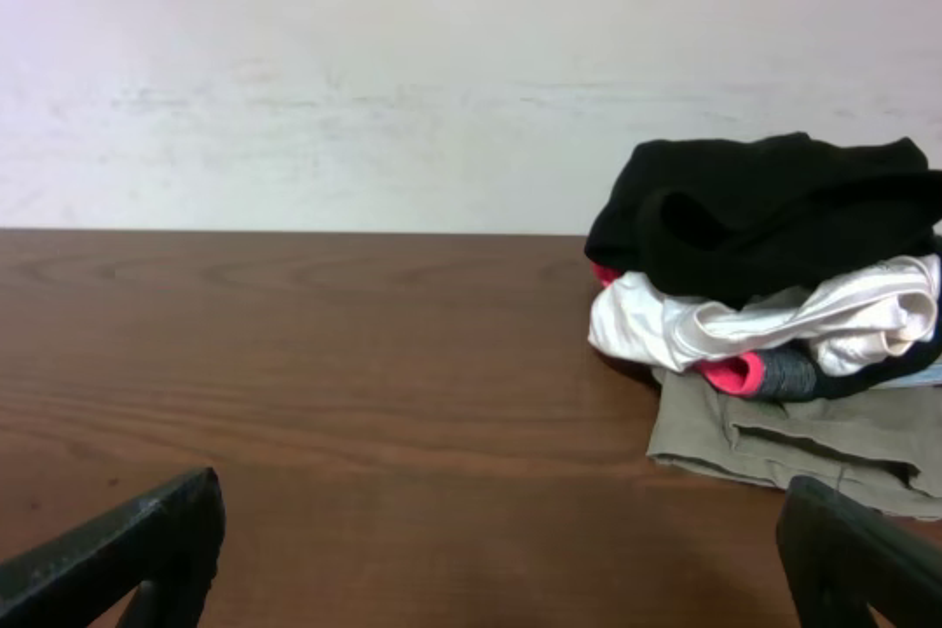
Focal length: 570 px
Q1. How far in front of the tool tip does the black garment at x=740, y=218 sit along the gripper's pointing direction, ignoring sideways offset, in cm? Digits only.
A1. 23.3

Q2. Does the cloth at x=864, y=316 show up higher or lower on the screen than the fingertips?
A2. Higher

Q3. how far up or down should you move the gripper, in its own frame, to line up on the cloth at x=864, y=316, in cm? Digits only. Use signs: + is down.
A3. 5.1

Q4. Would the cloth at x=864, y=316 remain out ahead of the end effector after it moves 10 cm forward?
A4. Yes

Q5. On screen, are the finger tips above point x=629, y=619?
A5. Yes

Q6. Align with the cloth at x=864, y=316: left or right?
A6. right

